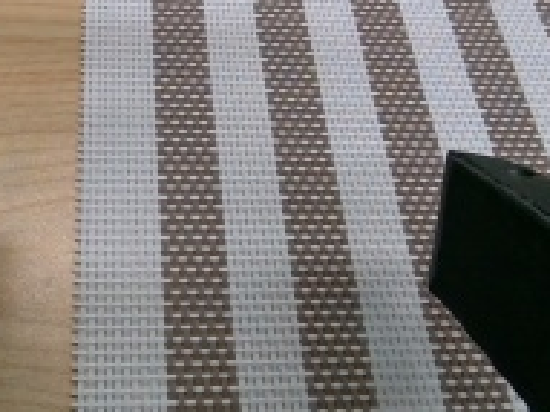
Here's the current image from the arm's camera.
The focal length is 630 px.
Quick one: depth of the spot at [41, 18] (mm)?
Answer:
Close to 122 mm.
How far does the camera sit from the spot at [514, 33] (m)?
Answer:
Approximately 0.151 m.
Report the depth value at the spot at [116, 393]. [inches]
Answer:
3.8 in or so.
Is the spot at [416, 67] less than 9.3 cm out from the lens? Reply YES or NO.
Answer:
NO.
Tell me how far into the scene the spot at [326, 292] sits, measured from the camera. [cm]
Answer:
It's 11.4 cm away.
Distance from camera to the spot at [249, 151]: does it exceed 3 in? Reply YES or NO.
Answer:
YES.
